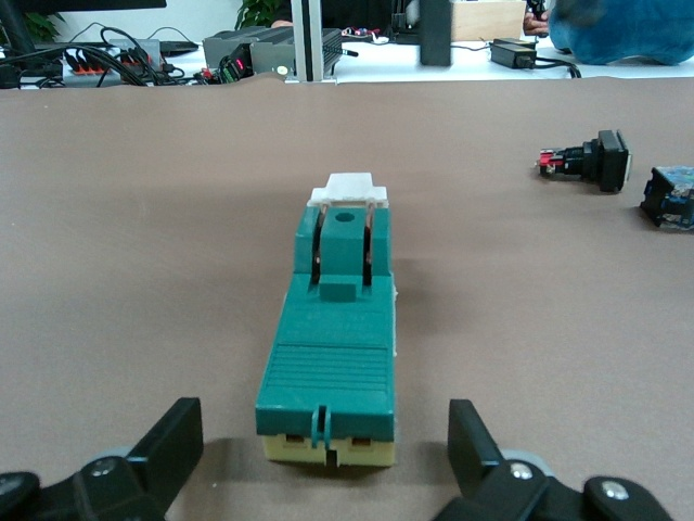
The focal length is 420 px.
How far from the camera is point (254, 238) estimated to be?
0.267 meters

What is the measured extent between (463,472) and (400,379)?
1.92 inches

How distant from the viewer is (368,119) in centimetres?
48.5

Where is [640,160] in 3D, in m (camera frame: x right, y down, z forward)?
(0.257, -0.093, 0.370)

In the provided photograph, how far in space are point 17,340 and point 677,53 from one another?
3.139 feet

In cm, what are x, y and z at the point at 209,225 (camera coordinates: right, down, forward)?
(-9.4, -2.7, 28.2)

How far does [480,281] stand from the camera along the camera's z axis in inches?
8.87

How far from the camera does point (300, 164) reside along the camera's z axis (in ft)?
1.218

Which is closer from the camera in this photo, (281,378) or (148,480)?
(148,480)

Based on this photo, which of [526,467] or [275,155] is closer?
[526,467]

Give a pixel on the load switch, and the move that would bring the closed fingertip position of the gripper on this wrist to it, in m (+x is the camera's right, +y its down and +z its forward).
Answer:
(332, 347), offset (0.004, -0.034, -0.019)

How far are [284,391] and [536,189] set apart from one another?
27.0 centimetres

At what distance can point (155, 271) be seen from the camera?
0.238m

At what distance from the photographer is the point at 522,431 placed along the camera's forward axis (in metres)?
0.151

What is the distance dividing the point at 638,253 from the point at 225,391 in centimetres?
24.1

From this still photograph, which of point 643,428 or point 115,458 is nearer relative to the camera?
point 115,458

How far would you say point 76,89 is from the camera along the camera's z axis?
2.184 ft

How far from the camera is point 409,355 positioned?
182 millimetres
